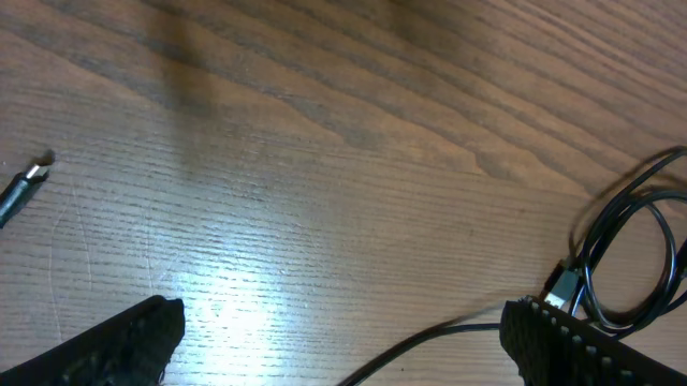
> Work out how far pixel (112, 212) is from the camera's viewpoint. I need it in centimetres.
15.4 cm.
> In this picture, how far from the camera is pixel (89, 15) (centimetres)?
13.2 cm.
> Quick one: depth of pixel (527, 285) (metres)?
0.245 m.
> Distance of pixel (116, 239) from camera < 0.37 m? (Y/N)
Y.
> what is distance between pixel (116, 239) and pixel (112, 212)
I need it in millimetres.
13 mm.
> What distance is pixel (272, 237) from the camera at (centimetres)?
17.9 cm.
